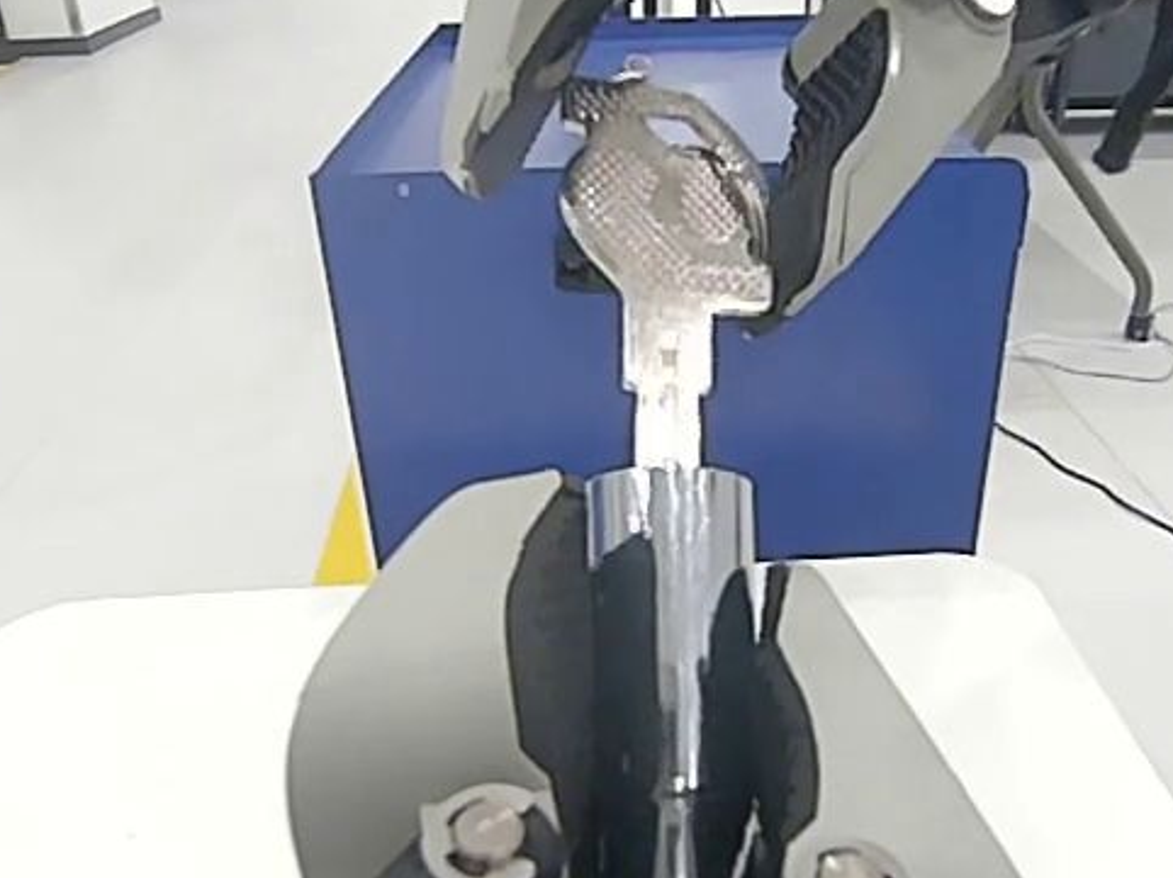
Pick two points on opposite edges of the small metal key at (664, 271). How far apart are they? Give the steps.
True size ≈ 2.0 cm
Endpoints: (604, 277), (768, 262)
Size in the image = √((768 − 604)² + (277 − 262)²) = 165 px
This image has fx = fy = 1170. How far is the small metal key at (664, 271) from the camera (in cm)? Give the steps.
Distance = focal length × true size ÷ size in the image = 1170 × 2.0 ÷ 165 = 14.2 cm
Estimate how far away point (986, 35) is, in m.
0.153
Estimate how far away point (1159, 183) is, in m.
3.605
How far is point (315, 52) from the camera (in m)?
5.289
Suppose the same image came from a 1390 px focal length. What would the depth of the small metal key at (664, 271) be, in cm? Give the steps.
Distance = focal length × true size ÷ size in the image = 1390 × 2.0 ÷ 165 = 16.8 cm
